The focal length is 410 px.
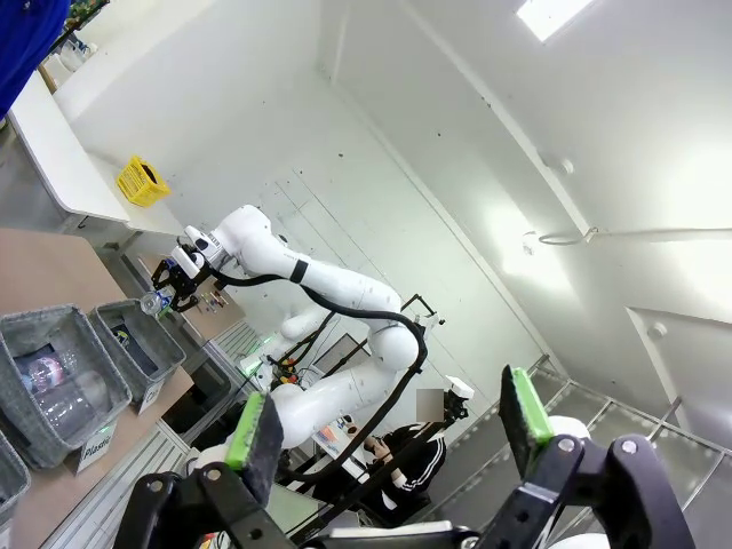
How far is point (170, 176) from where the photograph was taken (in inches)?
128.15

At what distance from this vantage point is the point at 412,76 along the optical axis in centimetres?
241.5

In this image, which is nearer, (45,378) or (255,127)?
(45,378)

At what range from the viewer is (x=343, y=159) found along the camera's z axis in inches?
138.86

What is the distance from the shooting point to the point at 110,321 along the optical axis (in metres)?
0.925

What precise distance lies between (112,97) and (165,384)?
5.630 ft

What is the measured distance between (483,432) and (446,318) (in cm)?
121.4

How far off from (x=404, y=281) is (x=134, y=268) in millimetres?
2408

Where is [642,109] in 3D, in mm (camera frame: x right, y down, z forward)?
(1030, -646, 1213)

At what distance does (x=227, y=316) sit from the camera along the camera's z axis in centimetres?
260.1

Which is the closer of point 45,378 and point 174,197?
point 45,378

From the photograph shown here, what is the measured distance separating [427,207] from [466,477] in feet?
8.153

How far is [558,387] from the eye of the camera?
3664 mm

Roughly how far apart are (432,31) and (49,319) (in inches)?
83.77

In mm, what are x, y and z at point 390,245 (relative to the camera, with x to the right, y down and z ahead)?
(204, -316, 3611)

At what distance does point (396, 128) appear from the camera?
10.529 ft

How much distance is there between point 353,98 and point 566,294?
2416 millimetres

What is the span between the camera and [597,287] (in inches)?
93.01

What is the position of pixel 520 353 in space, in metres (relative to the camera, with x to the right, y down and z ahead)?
(1.504, 0.711, 3.827)

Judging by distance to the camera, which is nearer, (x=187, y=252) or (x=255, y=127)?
(x=187, y=252)

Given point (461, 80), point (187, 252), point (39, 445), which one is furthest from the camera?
point (461, 80)

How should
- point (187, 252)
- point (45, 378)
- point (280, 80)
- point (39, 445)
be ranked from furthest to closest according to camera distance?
point (280, 80), point (187, 252), point (45, 378), point (39, 445)

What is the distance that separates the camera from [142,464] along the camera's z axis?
0.844 metres
